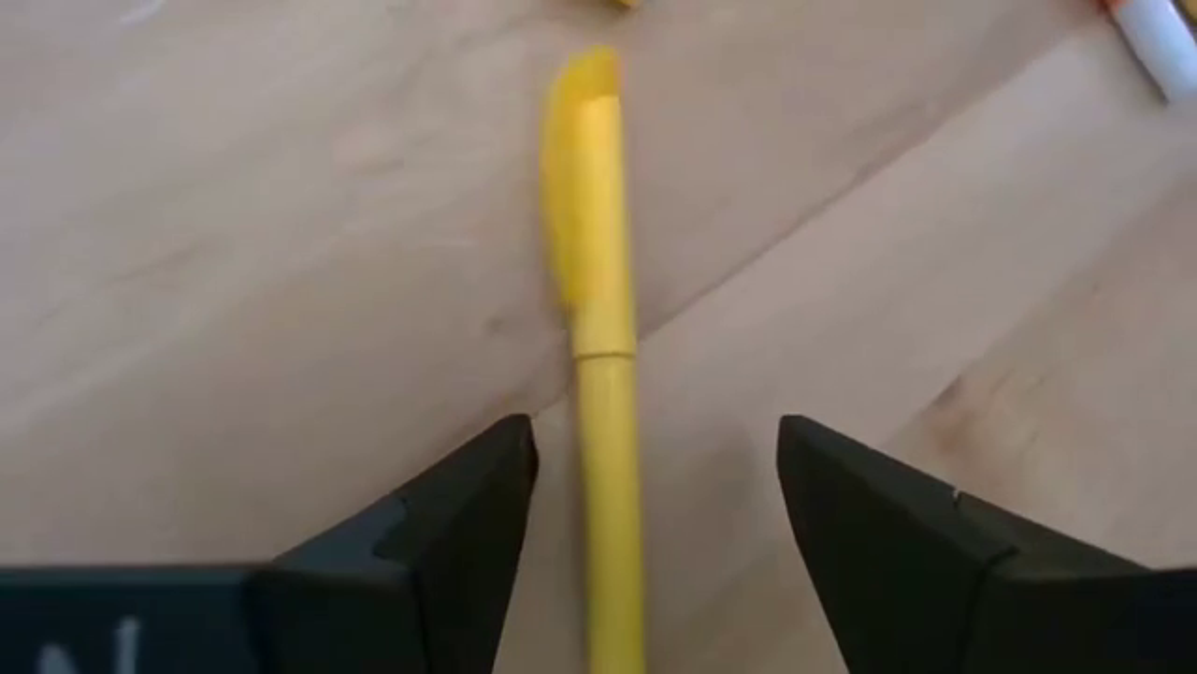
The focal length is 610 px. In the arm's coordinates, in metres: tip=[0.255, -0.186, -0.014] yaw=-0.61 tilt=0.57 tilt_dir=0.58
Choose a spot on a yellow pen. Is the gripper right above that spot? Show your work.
Yellow pen: pixel (597, 321)
Spot straight below the gripper: (659, 448)
Offset right in the image ≈ -0.013 m
Offset up in the image ≈ 0.022 m
Image right, in the arm's axes = (cos(yaw), sin(yaw)) = (cos(-0.61), sin(-0.61)) = (0.820, -0.573)
Image up, in the arm's axes = (-sin(yaw), cos(yaw)) = (0.573, 0.820)
Move = offset right × image right + offset up × image up = -0.013 × (0.820, -0.573) + 0.022 × (0.573, 0.820) = (0.002, 0.025) m
Target = tip + move = (0.255, -0.186) + (0.002, 0.025) = (0.257, -0.161) m
Distance to move = √(0.002² + 0.025²) = 0.025 m
Lined up (within 0.02 m)? 0.025 ≥ 0.02, so no
